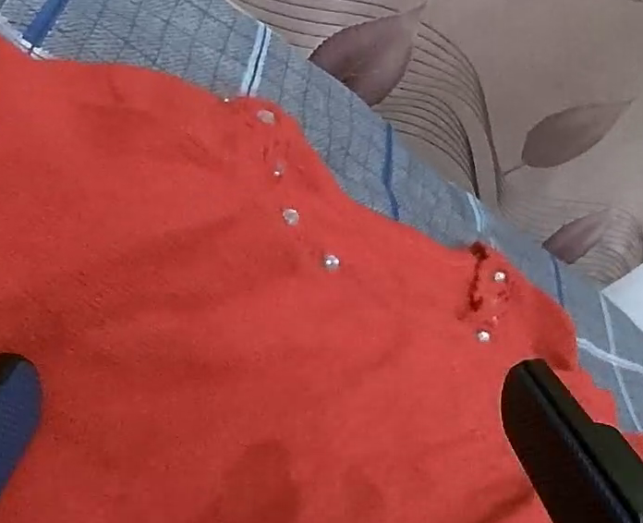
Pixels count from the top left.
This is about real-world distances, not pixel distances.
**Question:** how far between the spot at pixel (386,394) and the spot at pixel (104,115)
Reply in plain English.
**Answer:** The Euclidean distance from the spot at pixel (386,394) to the spot at pixel (104,115) measures 0.137 meters.

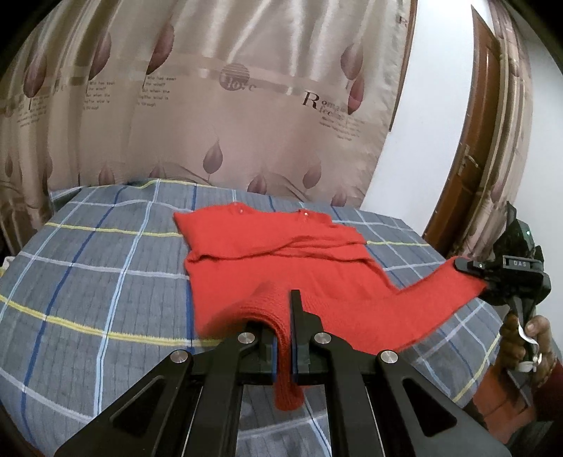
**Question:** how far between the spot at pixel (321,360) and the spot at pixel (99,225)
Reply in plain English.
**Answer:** The Euclidean distance from the spot at pixel (321,360) to the spot at pixel (99,225) measures 0.447 meters.

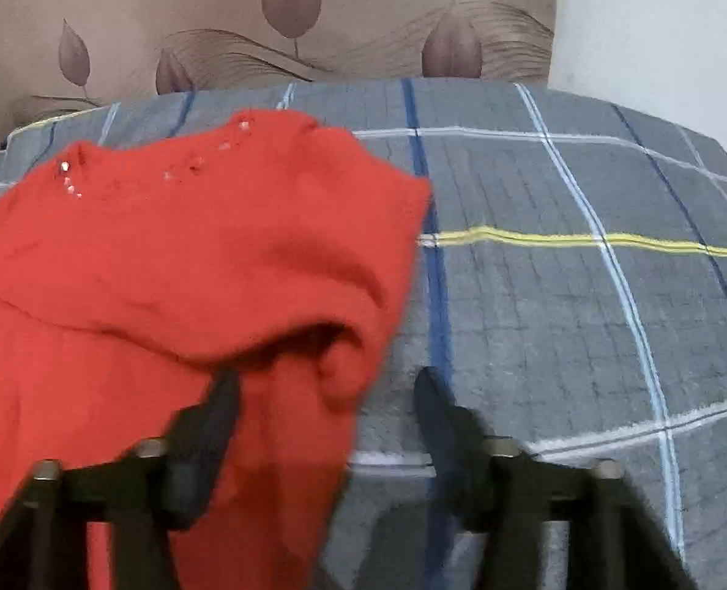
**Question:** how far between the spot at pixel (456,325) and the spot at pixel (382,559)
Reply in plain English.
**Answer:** The Euclidean distance from the spot at pixel (456,325) to the spot at pixel (382,559) measures 0.096 meters.

